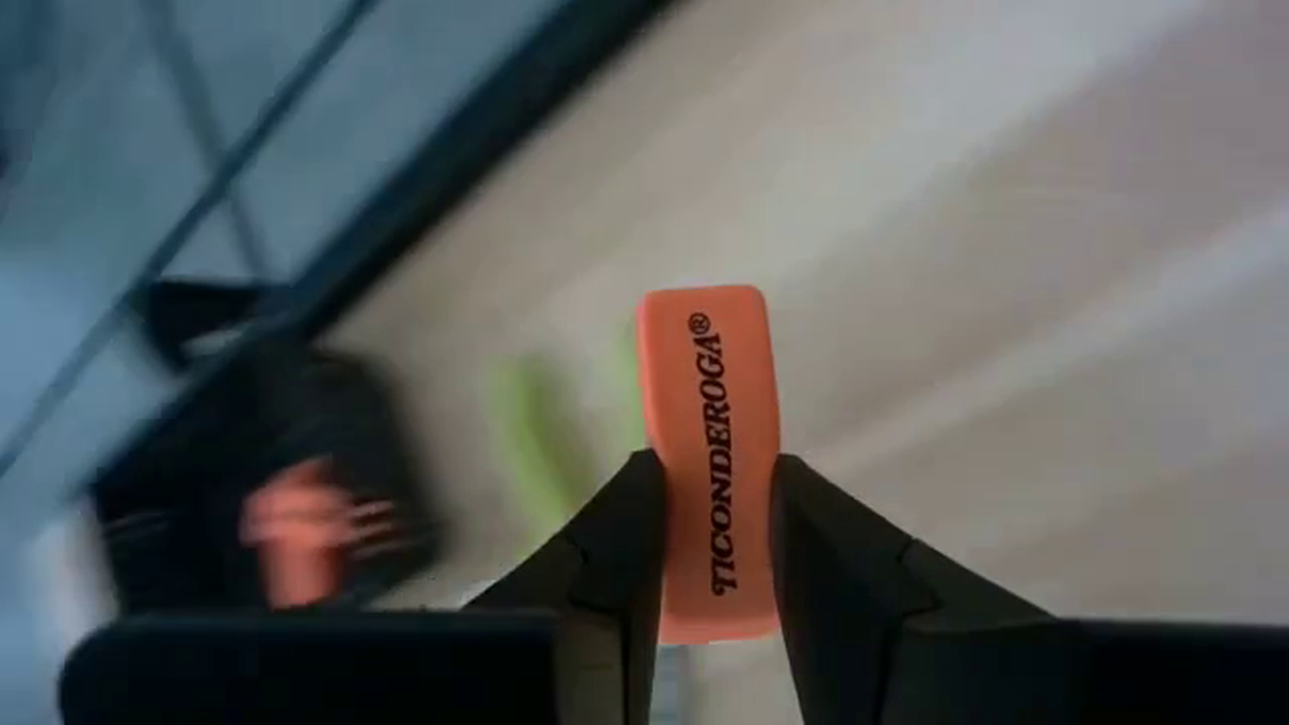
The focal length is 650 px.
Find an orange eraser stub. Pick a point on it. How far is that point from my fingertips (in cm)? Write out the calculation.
Where the fingertips would meet: pixel (710, 483), depth ≈ 11.0 cm
Orange eraser stub: pixel (709, 436), depth ≈ 10.2 cm
Ahead = object depth − fingertip depth = 10.2 − 11.0 = -0.8 cm
Right of the fingertips ≈ -0.1 cm
Down from the fingertips ≈ -0.9 cm
Straight-line distance = √(ahead² + right² + down²) = √((-0.8)² + (-0.1)² + (-0.9)²) = 1.2 cm
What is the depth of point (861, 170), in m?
0.186
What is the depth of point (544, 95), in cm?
23.0
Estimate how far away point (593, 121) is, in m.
0.226
